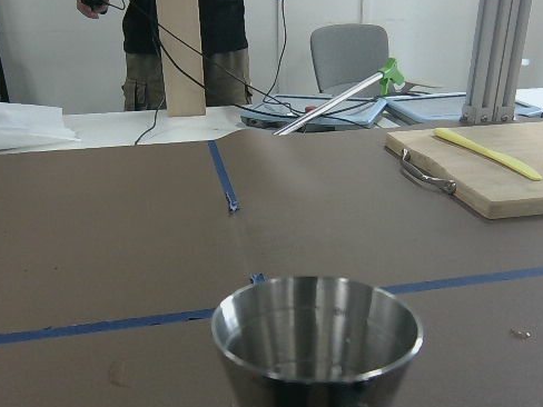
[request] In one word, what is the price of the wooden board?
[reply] Unknown
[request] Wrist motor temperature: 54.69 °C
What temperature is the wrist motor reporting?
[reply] The wrist motor is reporting 54.69 °C.
[request] Compared with pixel (149,304), is pixel (183,185) closer to the camera?
[reply] No
[request] From this vantage point, how far off is the jigger at (317,366), in meters? Reply in plain English.
[reply] The camera is separated from the jigger at (317,366) by 0.191 m.
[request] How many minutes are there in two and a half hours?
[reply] There are 150 minutes in two and a half hours.
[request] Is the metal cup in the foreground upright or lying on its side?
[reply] The metal cup is upright.
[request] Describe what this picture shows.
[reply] A shiny metal cup is in front of a brown-covered table marked with blue tape, with a wooden board and a yellow utensil to the right and a person and a grey chair in the background.
